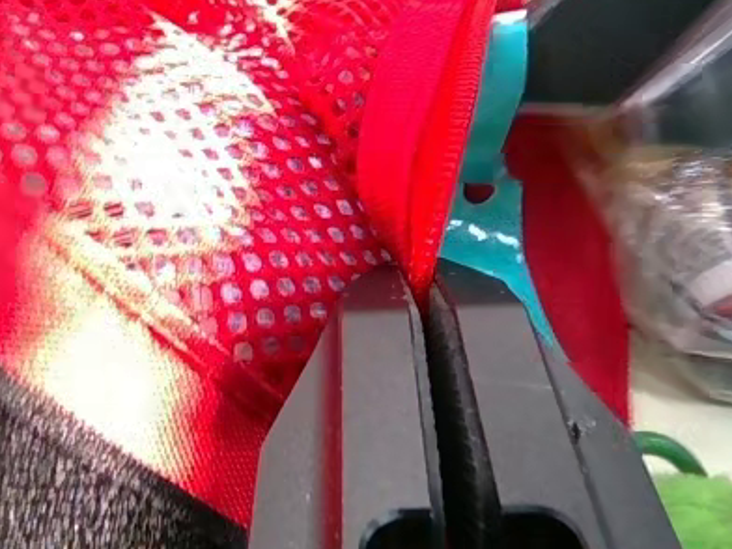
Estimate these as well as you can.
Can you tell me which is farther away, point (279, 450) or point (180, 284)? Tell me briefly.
Point (180, 284), it's more distant.
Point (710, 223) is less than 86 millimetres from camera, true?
no
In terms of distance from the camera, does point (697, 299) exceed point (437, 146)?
yes
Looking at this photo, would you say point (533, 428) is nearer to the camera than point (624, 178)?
yes
